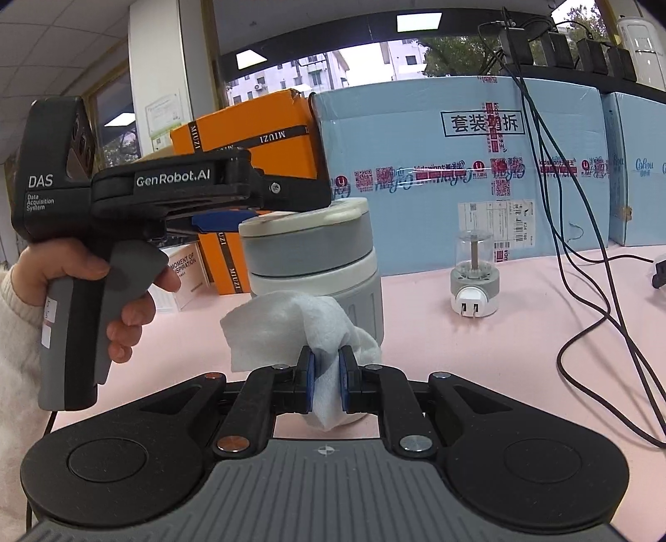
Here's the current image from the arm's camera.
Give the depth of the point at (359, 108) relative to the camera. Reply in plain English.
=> Roughly 39.3 cm from the viewpoint.
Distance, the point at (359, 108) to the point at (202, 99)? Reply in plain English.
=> About 196.5 cm apart.
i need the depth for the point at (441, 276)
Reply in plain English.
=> It's about 43.4 cm away.
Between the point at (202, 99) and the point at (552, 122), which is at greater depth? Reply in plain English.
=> The point at (202, 99) is deeper.
